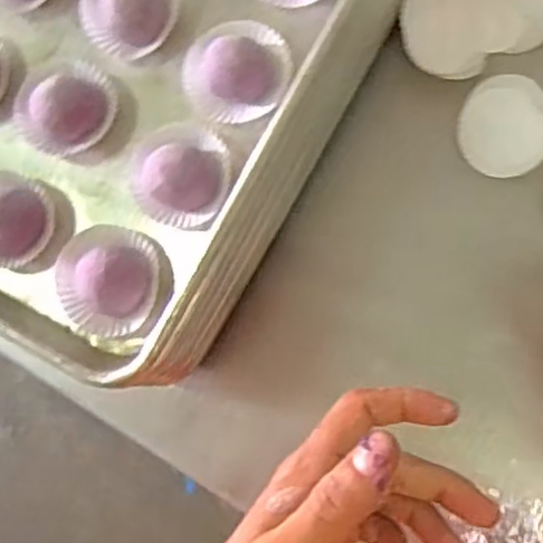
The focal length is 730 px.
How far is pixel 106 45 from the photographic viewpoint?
0.441 metres

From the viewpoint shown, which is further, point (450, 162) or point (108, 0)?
point (450, 162)

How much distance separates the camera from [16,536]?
145.7cm

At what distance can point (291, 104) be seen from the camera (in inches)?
15.83

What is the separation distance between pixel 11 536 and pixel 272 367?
3.694ft

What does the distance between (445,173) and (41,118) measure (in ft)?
0.832

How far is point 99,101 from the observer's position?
1.435 ft

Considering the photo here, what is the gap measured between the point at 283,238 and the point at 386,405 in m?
0.219

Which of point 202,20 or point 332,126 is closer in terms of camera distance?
point 202,20

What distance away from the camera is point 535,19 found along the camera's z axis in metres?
0.483

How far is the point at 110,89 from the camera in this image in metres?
0.439

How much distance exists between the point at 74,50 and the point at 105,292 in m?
0.152

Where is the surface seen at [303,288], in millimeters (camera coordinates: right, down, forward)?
(24, 12, 522)

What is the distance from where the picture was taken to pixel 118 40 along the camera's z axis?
440 millimetres

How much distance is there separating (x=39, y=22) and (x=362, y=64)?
0.202 meters

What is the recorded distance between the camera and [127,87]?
1.458 feet

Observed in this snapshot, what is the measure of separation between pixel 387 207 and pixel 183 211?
15.3 centimetres

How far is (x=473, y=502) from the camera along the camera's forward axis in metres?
0.318

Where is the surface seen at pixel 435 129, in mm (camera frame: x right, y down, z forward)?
(112, -97, 486)

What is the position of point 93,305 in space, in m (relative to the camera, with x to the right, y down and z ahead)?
(-0.096, 0.018, 0.419)
